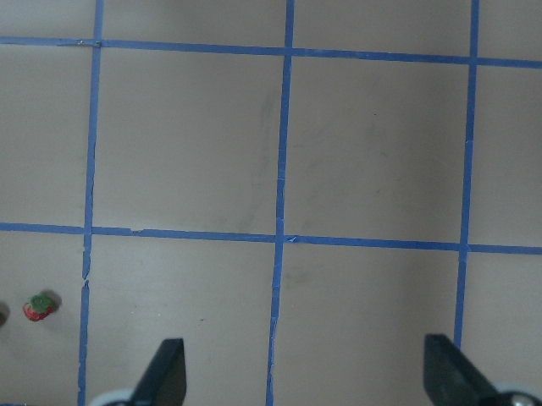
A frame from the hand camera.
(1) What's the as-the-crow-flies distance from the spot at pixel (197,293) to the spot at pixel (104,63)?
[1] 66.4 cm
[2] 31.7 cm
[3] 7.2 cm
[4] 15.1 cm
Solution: [2]
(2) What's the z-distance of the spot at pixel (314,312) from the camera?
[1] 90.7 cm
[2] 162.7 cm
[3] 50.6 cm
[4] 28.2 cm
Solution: [3]
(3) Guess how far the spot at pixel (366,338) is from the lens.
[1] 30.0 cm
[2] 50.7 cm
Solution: [2]
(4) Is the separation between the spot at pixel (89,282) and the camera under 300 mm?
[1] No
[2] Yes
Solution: [1]
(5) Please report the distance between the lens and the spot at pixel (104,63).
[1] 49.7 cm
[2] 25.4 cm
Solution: [1]
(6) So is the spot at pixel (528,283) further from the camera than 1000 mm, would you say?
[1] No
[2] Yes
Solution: [1]
